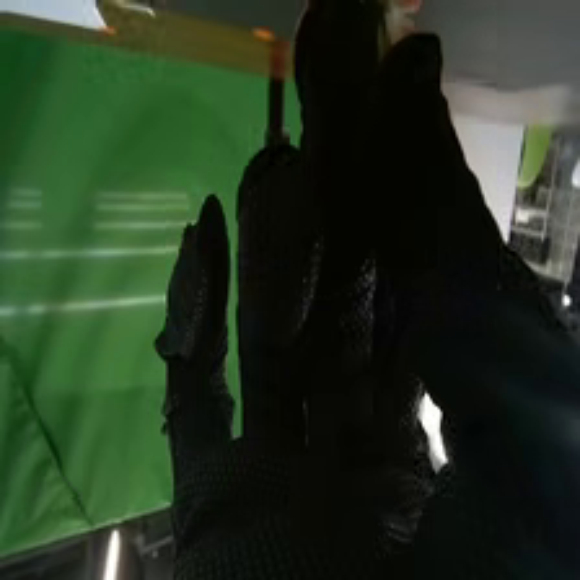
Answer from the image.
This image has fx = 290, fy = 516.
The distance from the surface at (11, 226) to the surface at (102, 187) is 26cm.
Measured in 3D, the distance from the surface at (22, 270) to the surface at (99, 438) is 43cm.
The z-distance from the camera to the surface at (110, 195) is 103cm.
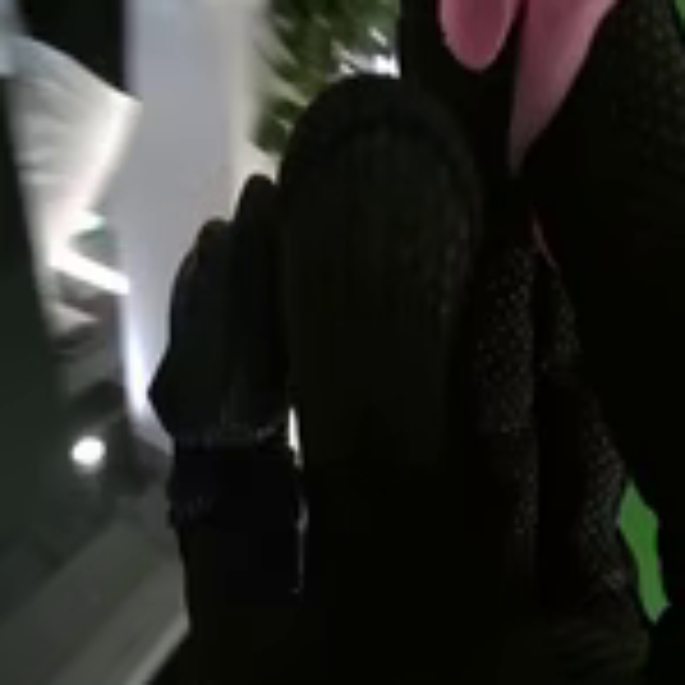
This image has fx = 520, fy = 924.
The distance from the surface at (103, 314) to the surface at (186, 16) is 187cm.
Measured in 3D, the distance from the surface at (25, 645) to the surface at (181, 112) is 175cm.
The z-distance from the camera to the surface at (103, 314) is 416cm.
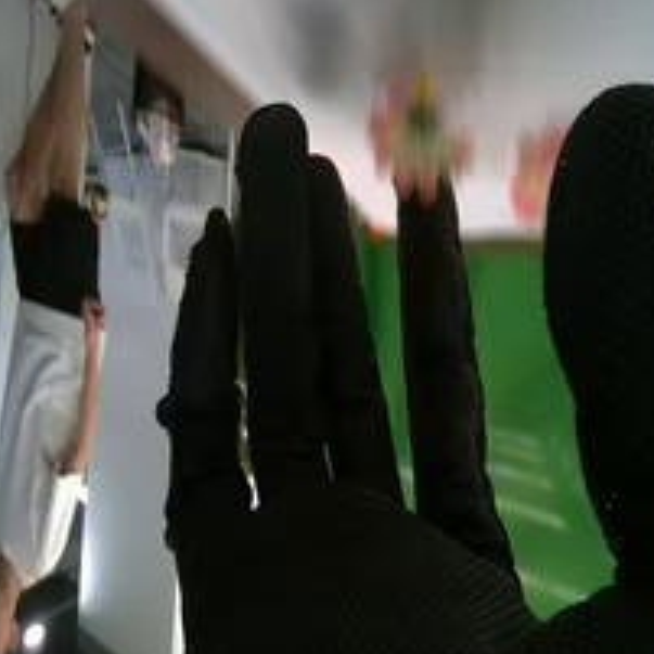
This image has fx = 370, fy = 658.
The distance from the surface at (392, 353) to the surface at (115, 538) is 268cm.
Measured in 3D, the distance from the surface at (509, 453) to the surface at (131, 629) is 291cm.
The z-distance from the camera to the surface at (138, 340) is 286cm.
